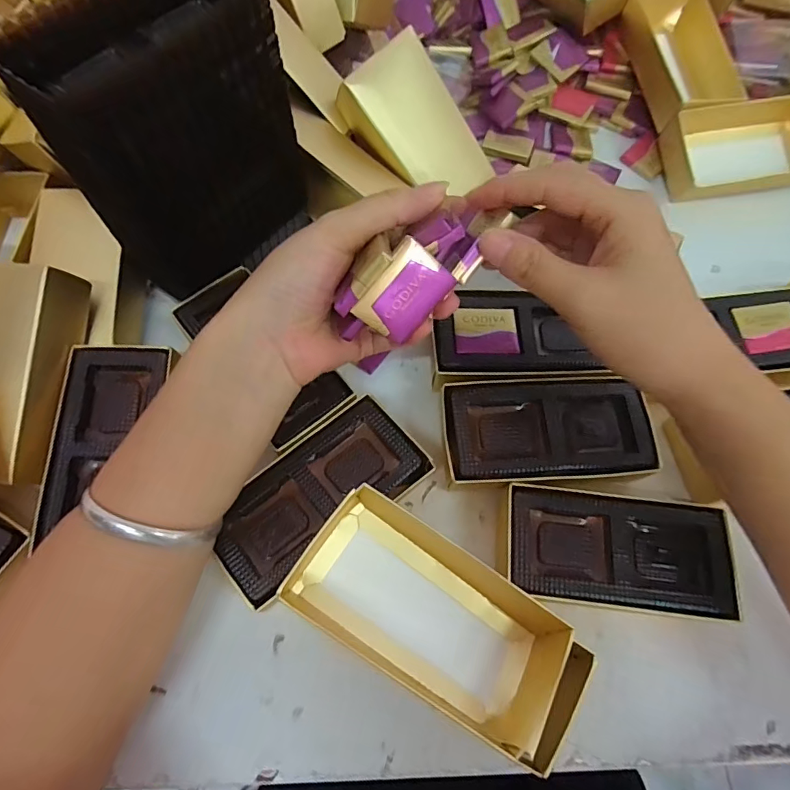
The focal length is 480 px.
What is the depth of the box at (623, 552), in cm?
25.8
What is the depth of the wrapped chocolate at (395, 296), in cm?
20.7
